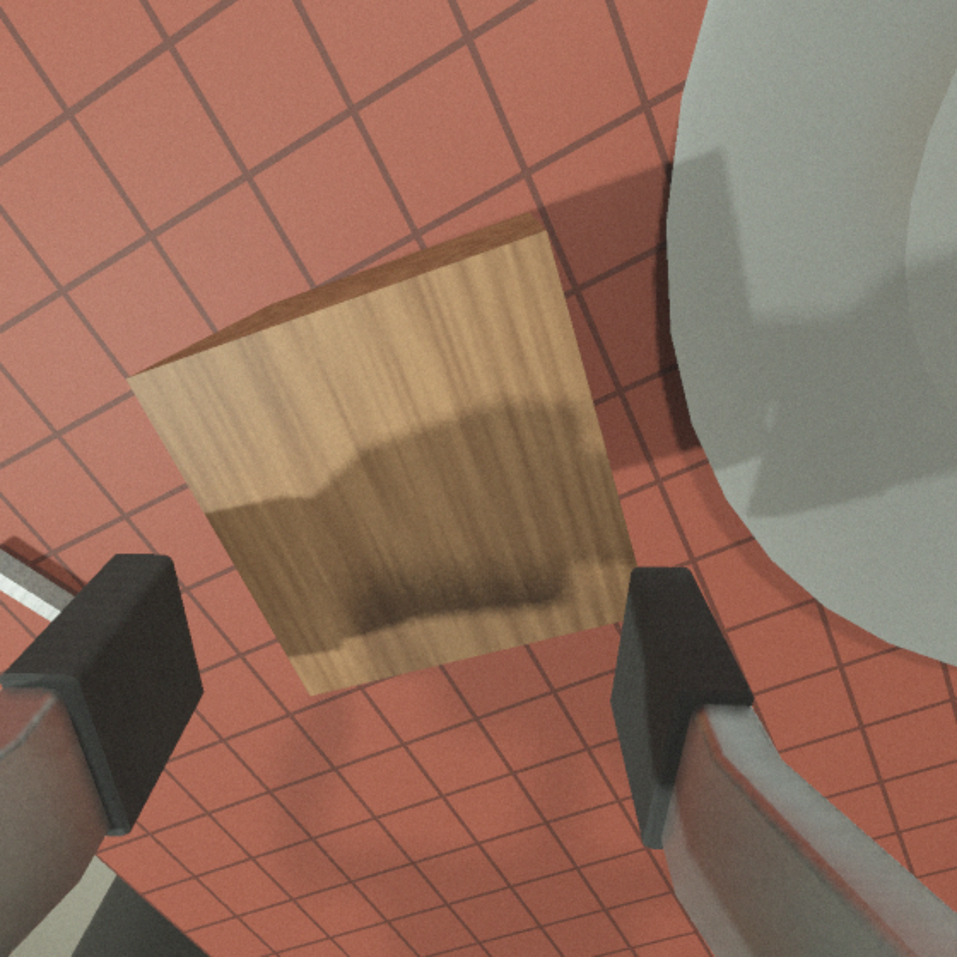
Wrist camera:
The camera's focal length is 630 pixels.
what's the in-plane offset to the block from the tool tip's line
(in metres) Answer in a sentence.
Slide 0.001m to the right and 0.025m up.
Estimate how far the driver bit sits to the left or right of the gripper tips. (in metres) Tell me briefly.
0.104m to the left, roughly.
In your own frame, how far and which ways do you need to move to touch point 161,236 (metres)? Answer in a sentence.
Go 0.055m to the left, 0.048m up and 0.066m forward.
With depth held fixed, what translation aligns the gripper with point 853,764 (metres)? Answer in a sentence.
It needs 0.121m to the right and 0.097m down.
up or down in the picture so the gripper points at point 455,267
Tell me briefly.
Should be up.
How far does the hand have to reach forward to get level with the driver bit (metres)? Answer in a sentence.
It's 0.058m.
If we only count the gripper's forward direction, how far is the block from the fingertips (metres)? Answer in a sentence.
It's 0.006m.
